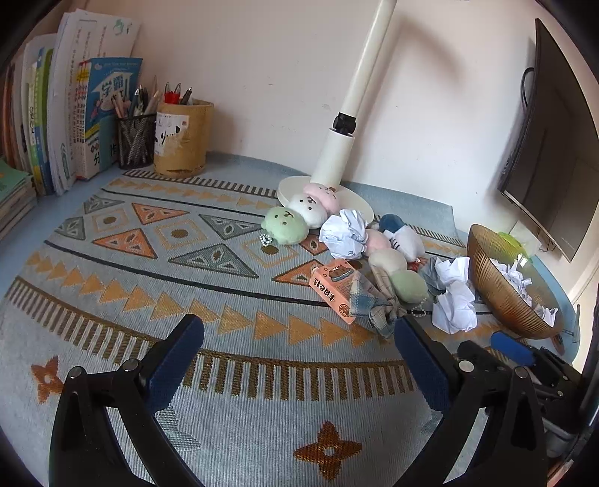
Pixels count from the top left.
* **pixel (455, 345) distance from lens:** 194 millimetres
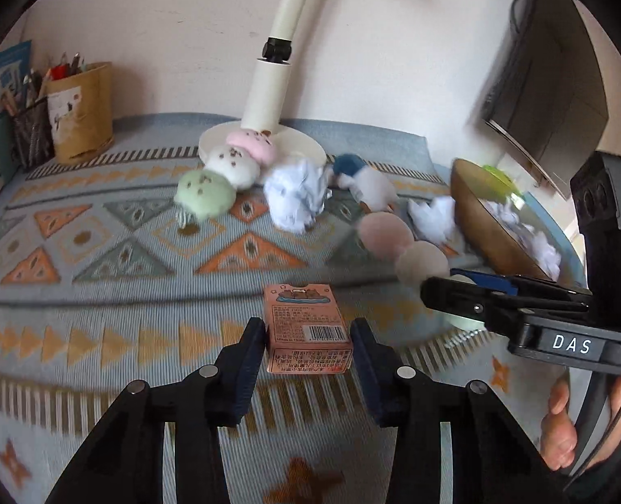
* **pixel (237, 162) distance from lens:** 197 millimetres
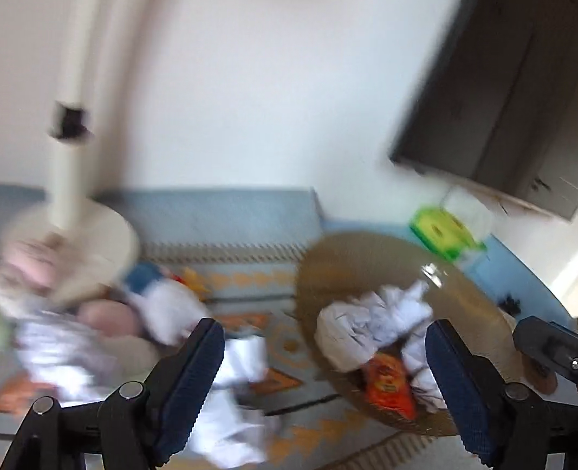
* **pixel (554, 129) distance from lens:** 497 millimetres
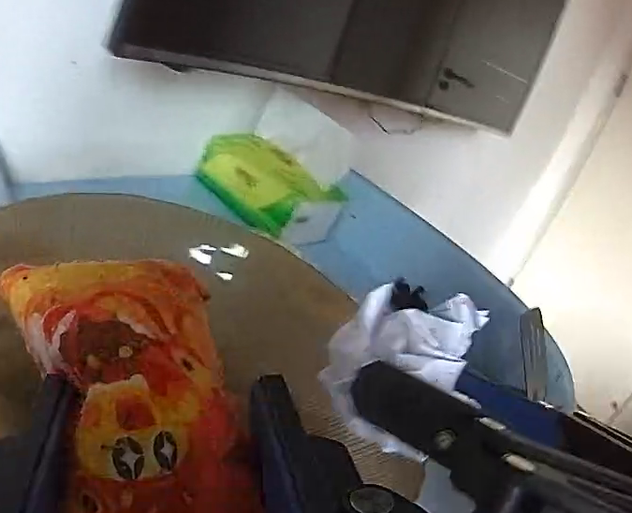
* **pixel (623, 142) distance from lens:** 2314 millimetres
